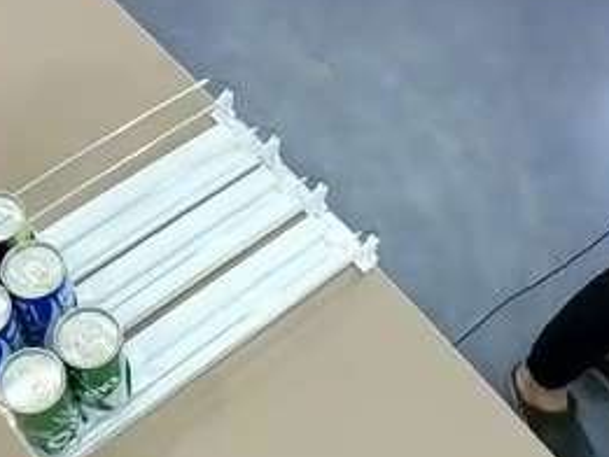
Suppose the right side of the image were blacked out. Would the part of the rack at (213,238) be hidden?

no

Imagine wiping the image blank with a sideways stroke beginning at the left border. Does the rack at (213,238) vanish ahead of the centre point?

yes

